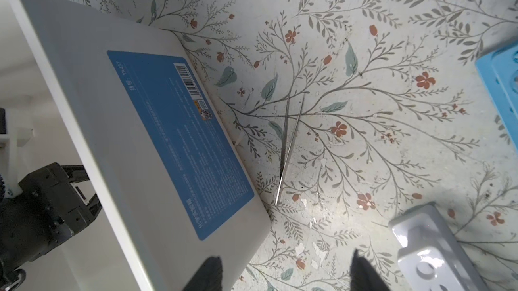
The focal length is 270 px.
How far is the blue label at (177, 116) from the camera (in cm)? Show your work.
Physical size ≈ 17.4 cm
Opposite edges: (146, 54), (228, 218)
Size in pixels = sqrt((228 - 146)^2 + (218 - 54)^2) = 183 px
Distance from the camera = focal length * physical size / size in pixels = 270 * 17.4 / 183 = 25.7 cm
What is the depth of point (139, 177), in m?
0.193
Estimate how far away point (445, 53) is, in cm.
23.0
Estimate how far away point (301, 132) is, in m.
0.299
